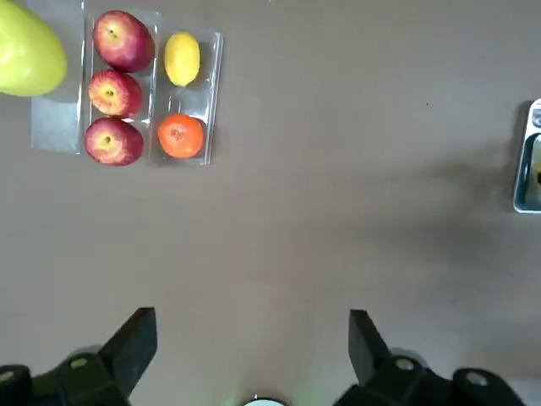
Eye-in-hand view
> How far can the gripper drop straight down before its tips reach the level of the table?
48.7 centimeters.
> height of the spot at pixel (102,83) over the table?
11.3 centimeters.
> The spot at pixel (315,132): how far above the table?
0.0 centimeters.
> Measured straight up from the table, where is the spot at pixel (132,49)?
10.7 centimeters.
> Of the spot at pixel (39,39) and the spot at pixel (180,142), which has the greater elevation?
The spot at pixel (39,39).
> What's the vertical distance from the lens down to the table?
63.0 centimeters.
